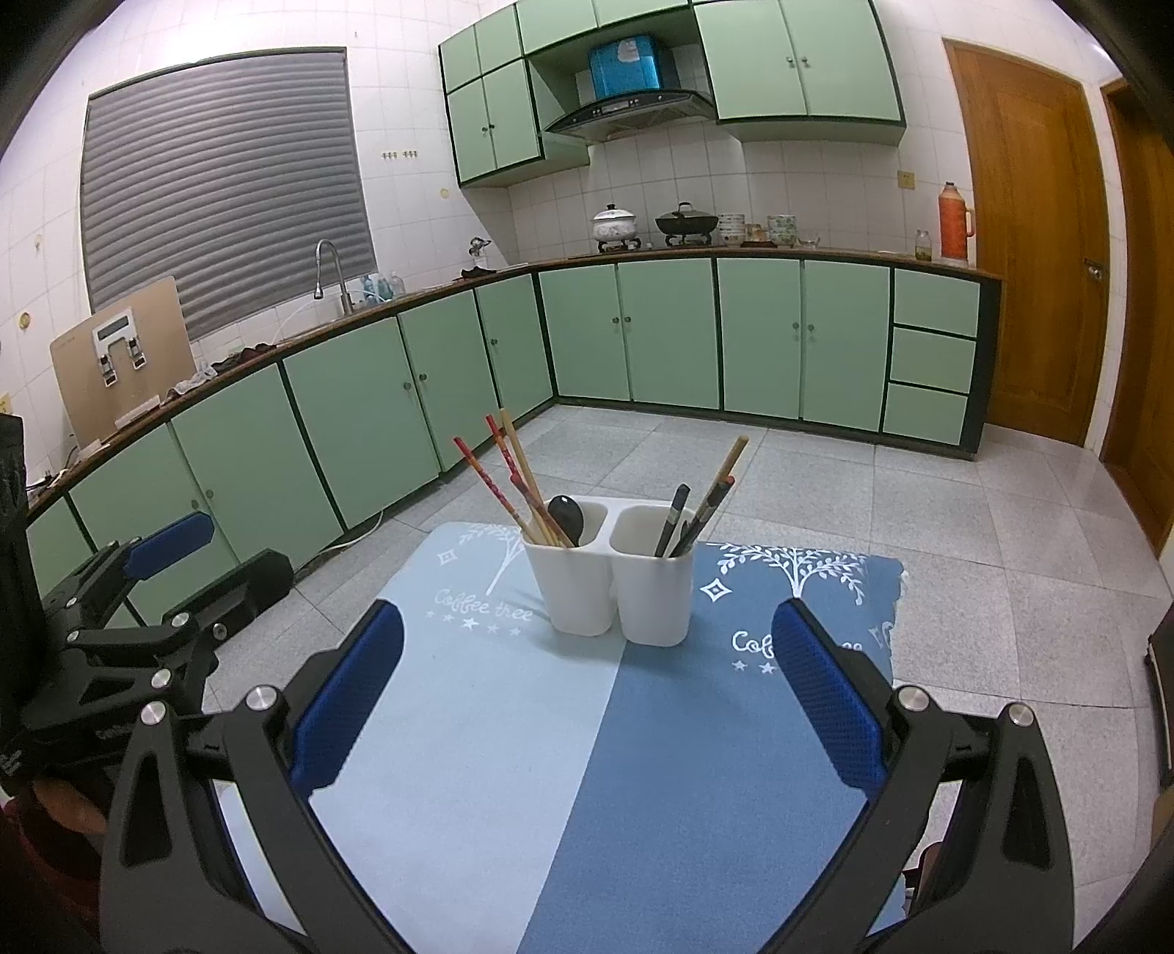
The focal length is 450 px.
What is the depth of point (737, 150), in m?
1.705
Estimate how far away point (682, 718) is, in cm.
33.7
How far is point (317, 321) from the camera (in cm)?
169.3
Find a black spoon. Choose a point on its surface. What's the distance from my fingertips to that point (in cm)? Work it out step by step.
Where the fingertips would meet: at (592, 604), depth: about 12.9 cm
Black spoon: at (569, 514), depth: about 42.8 cm
Forward = object depth - fingertip depth = 42.8 - 12.9 = 29.9 cm
Right of the fingertips: about -2.0 cm
Down from the fingertips: about -0.3 cm
Distance = sqrt(forward^2 + right^2 + down^2) = sqrt(29.9^2 + (-2.0)^2 + (-0.3)^2) = 30.0 cm
